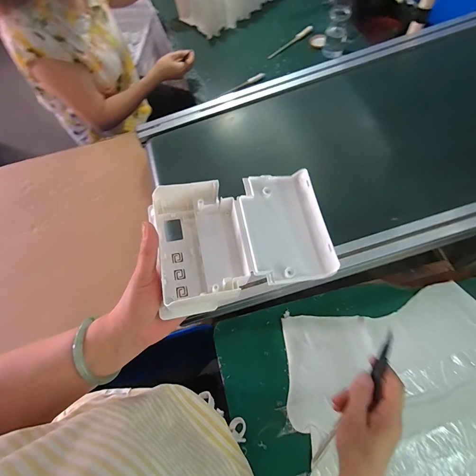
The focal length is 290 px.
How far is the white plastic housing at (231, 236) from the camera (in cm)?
33.5
